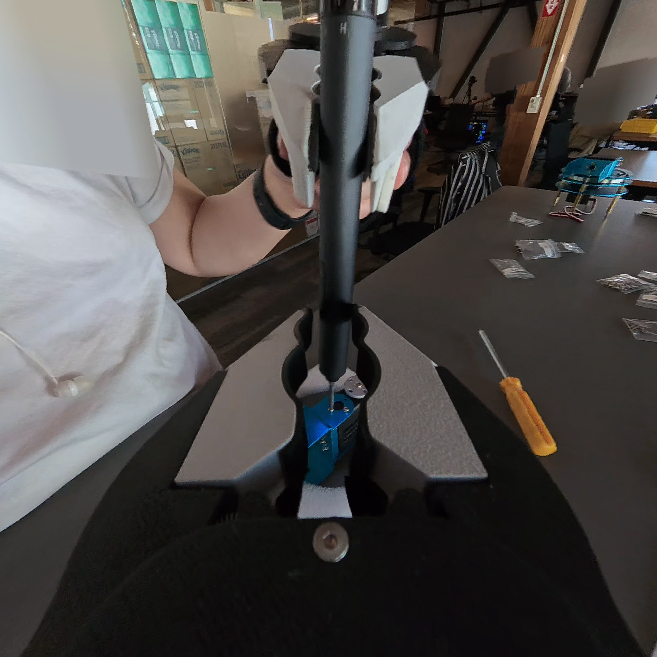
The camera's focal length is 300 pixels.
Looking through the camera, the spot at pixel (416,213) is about 3.84 metres away.
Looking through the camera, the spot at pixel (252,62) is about 2.24 metres away.
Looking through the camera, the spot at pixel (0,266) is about 0.20 metres away.
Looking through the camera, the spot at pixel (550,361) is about 0.29 metres away.
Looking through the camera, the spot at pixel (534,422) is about 0.22 metres away.
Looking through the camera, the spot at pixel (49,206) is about 0.22 metres away.
